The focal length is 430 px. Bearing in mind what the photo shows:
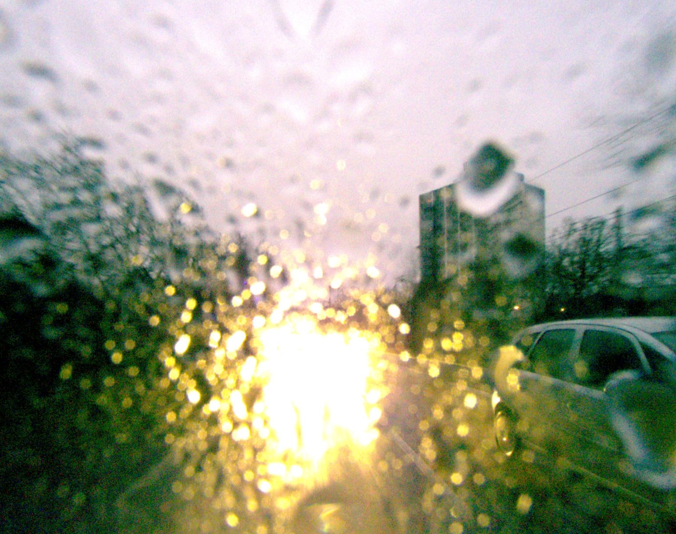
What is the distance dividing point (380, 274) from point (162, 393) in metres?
29.2

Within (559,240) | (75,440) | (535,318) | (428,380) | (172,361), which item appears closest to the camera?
(75,440)

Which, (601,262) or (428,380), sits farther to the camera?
(601,262)

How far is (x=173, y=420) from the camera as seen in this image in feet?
27.0

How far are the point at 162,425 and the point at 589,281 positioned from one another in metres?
47.3

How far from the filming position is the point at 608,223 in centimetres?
4476

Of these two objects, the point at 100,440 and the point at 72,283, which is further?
the point at 72,283

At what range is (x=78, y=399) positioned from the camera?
8.56 m

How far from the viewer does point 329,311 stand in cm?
6739

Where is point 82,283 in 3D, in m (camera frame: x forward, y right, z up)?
(16.21, -10.09, -0.63)

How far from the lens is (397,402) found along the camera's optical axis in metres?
9.58

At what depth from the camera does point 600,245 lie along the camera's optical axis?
4287cm

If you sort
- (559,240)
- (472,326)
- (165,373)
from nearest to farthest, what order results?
(165,373) → (559,240) → (472,326)

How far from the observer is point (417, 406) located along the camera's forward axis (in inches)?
350

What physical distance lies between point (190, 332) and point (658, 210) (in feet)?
122

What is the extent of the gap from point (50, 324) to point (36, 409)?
5.67 m

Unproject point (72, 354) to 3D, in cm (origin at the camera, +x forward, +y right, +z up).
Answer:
(1085, -722, -233)

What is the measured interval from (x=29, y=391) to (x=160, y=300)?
15486 mm

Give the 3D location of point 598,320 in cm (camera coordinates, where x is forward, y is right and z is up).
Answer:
(4540, 2608, -566)

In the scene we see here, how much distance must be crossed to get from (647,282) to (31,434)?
155ft

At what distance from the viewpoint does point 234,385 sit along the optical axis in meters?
13.9

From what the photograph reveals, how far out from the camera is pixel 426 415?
7950 mm
